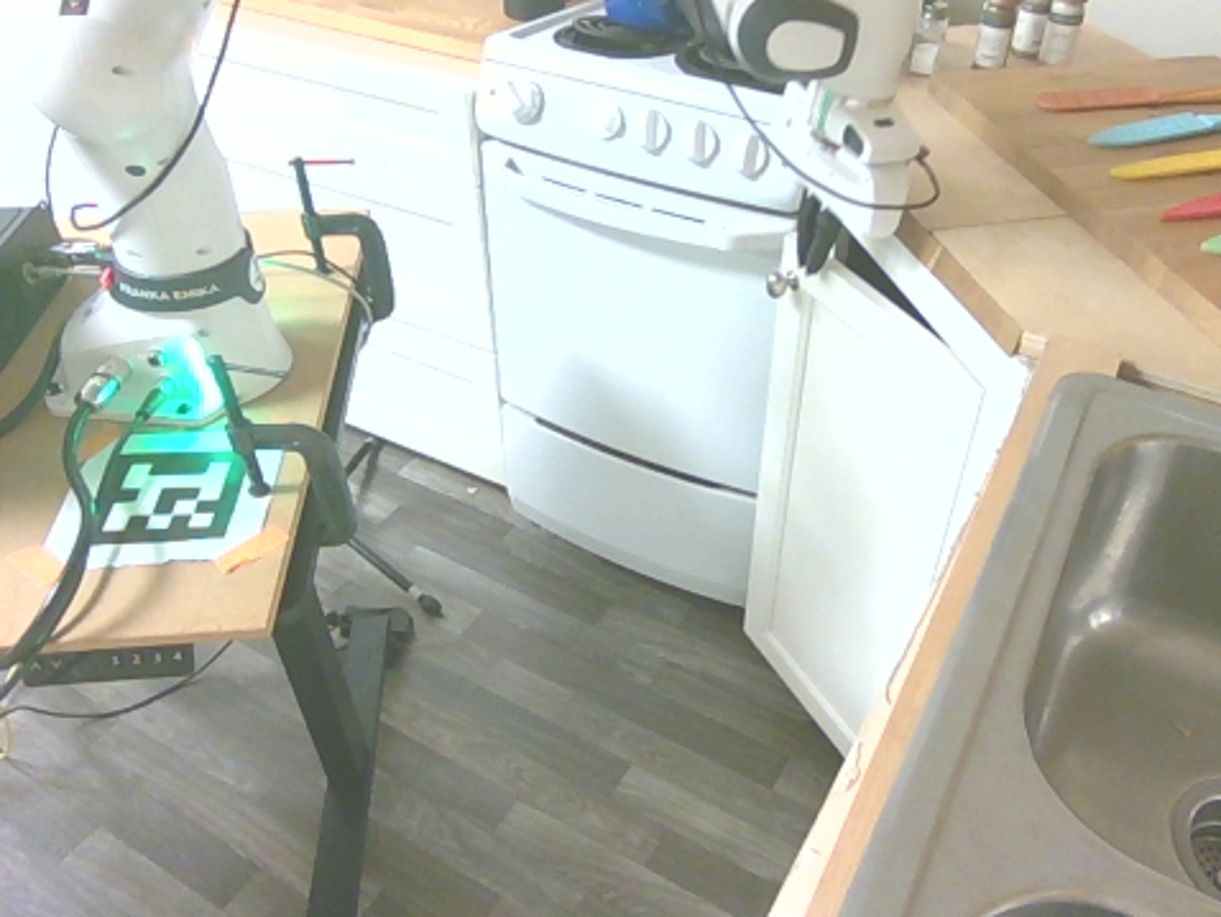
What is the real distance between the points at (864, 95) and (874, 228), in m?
0.124
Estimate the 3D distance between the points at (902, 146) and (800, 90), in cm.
16.3
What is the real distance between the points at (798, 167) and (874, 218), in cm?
13.4
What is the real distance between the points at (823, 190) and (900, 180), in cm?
9.4
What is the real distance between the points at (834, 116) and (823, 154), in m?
0.070
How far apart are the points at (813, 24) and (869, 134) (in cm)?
12.0
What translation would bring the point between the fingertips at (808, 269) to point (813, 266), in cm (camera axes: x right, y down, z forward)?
0.4, -0.1, -1.5
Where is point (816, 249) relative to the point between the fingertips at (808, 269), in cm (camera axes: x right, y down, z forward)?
0.4, -1.7, -3.8
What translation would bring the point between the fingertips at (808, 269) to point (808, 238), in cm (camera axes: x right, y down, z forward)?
-0.4, -2.9, -3.4
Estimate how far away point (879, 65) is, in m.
0.926
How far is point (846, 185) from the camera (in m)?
0.994
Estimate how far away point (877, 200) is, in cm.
95.7
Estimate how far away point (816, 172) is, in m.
1.035
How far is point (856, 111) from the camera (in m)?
0.951
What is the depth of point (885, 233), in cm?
98.6
